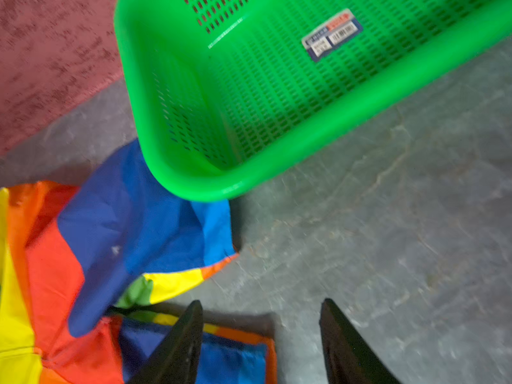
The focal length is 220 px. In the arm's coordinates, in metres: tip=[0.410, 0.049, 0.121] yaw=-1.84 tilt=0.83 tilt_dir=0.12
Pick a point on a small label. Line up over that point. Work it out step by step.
Small label: pixel (331, 35)
Spot straight below the gripper: (302, 283)
Offset right in the picture ≈ 0.046 m
Offset up in the picture ≈ 0.233 m
Picture right, in the arm's axes = (cos(yaw), sin(yaw)) = (cos(-1.84), sin(-1.84)) = (-0.266, -0.964)
Picture up, in the arm's axes = (-sin(yaw), cos(yaw)) = (0.964, -0.266)
Move = offset right · picture right + offset up · picture up = 0.046 · (-0.266, -0.964) + 0.233 · (0.964, -0.266) = (0.212, -0.106) m
Target = tip + move = (0.410, 0.049) + (0.212, -0.106) = (0.622, -0.057) m
Length of the move = √(0.212² + (-0.106)²) = 0.237 m
Lined up before the move (within 0.02 m)? 0.237 ≥ 0.02, so no
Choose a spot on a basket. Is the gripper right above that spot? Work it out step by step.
Basket: pixel (321, 134)
Spot straight below the gripper: (302, 283)
Offset right in the picture ≈ 0.033 m
Offset up in the picture ≈ 0.081 m
Picture right, in the arm's axes = (cos(yaw), sin(yaw)) = (cos(-1.84), sin(-1.84)) = (-0.266, -0.964)
Picture up, in the arm's axes = (-sin(yaw), cos(yaw)) = (0.964, -0.266)
Move = offset right · picture right + offset up · picture up = 0.033 · (-0.266, -0.964) + 0.081 · (0.964, -0.266) = (0.069, -0.053) m
Target = tip + move = (0.410, 0.049) + (0.069, -0.053) = (0.479, -0.004) m
Length of the move = √(0.069² + (-0.053)²) = 0.087 m
Lined up (within 0.02 m)? 0.087 ≥ 0.02, so no
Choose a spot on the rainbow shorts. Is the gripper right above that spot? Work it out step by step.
Rainbow shorts: pixel (103, 235)
Spot straight below the gripper: (302, 283)
Offset right in the picture ≈ -0.174 m
Offset up in the picture ≈ 0.040 m
Picture right, in the arm's axes = (cos(yaw), sin(yaw)) = (cos(-1.84), sin(-1.84)) = (-0.266, -0.964)
Picture up, in the arm's axes = (-sin(yaw), cos(yaw)) = (0.964, -0.266)
Move = offset right · picture right + offset up · picture up = -0.174 · (-0.266, -0.964) + 0.040 · (0.964, -0.266) = (0.085, 0.157) m
Target = tip + move = (0.410, 0.049) + (0.085, 0.157) = (0.495, 0.206) m
Length of the move = √(0.085² + 0.157²) = 0.179 m
Lined up (within 0.02 m)? 0.179 ≥ 0.02, so no
